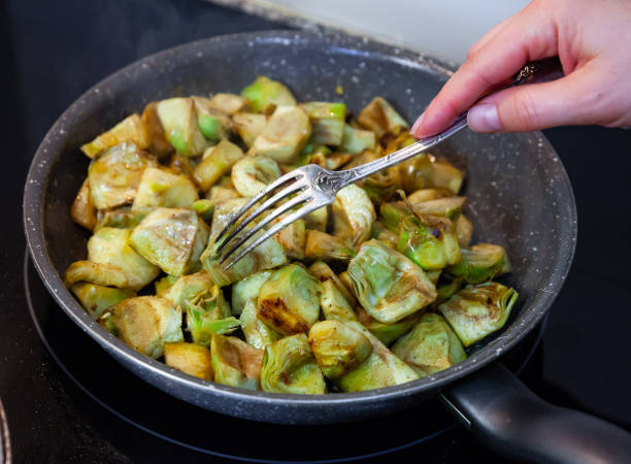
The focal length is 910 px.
* **width of the browned artichoke piece at [389, 283]:** 3 centimeters
* **depth reading for the fork handle at [457, 125]:** 42 centimeters
* **distance between the fork handle at [457, 125] and the browned artichoke piece at [389, 283]:** 8 centimeters
